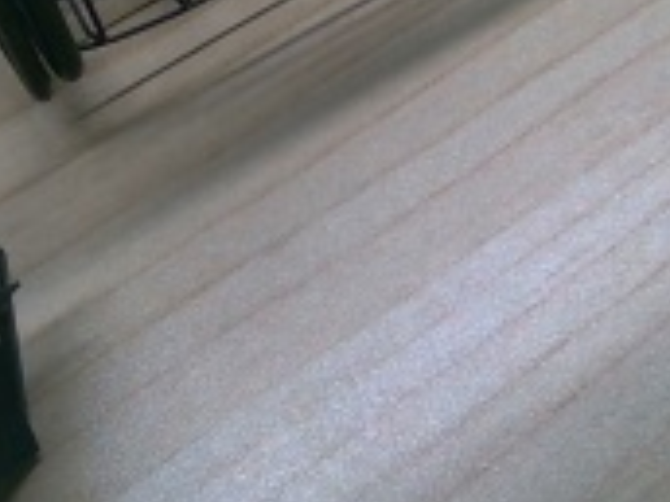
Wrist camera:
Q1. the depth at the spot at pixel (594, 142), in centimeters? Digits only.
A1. 11.6

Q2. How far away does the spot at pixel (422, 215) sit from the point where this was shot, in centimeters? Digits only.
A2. 11.2

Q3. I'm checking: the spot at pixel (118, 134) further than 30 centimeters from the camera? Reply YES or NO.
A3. NO

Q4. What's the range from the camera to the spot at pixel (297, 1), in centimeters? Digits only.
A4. 12.8

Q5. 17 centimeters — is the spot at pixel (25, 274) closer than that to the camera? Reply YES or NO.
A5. YES

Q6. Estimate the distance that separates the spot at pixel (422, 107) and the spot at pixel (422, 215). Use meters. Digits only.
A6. 0.017

